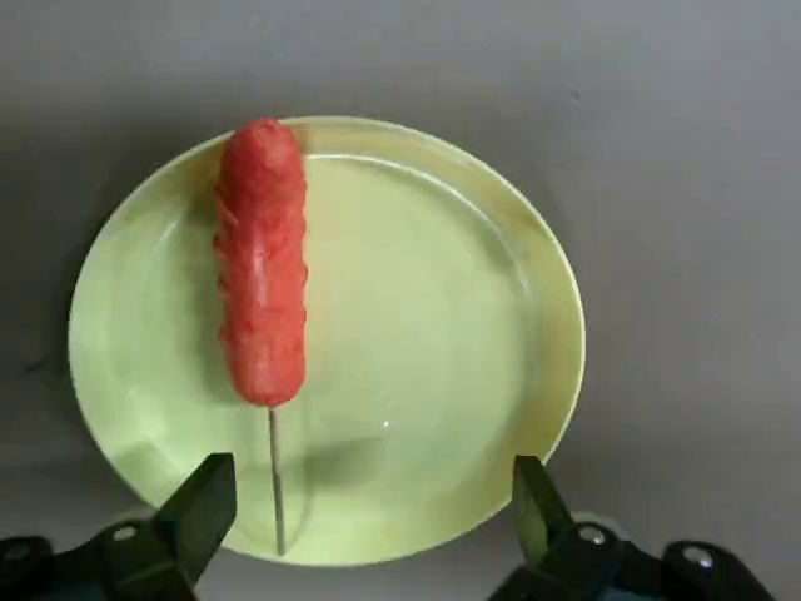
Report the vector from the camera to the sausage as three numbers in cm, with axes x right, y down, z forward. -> (-3.9, -1.3, 13.6)
